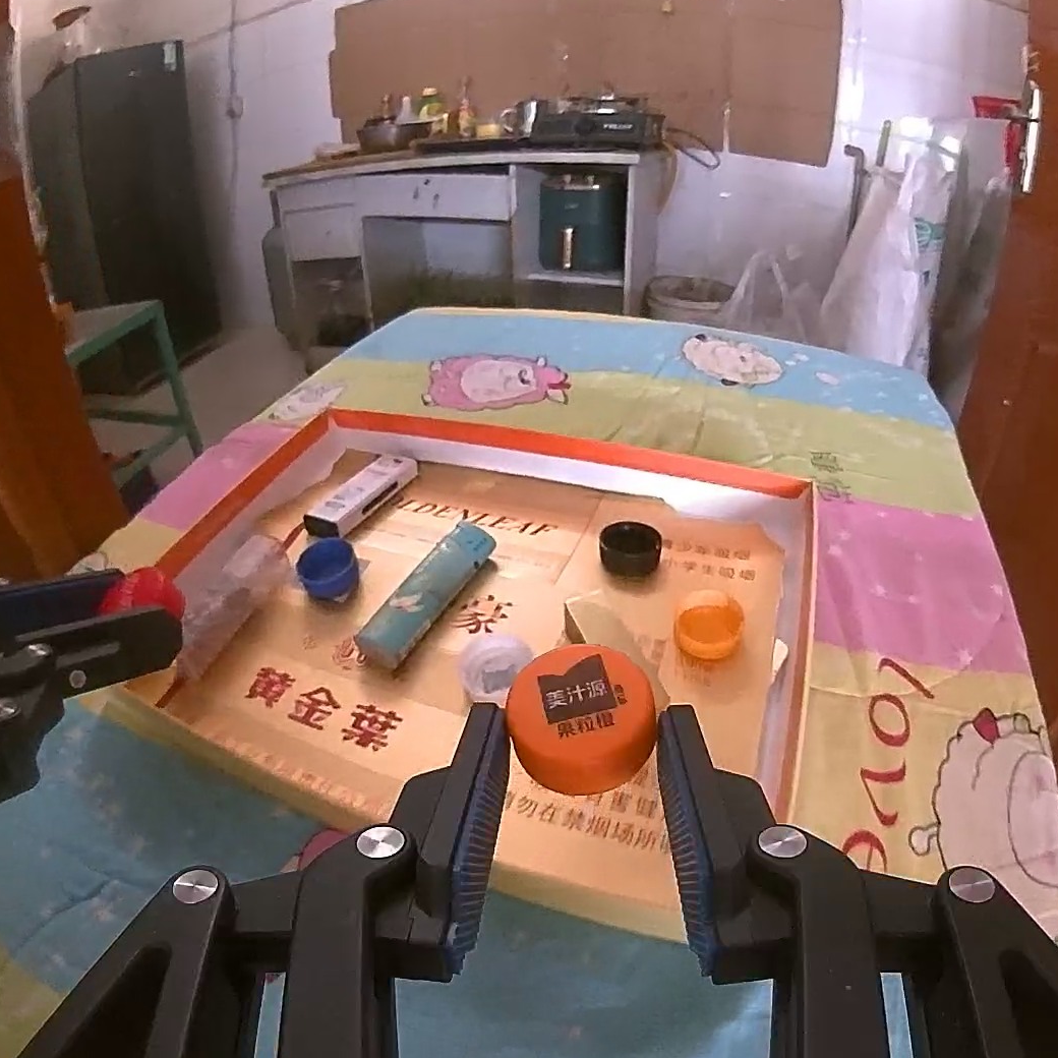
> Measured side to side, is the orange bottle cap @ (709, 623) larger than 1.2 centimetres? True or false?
True.
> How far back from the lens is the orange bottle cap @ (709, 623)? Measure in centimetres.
25.8 centimetres.
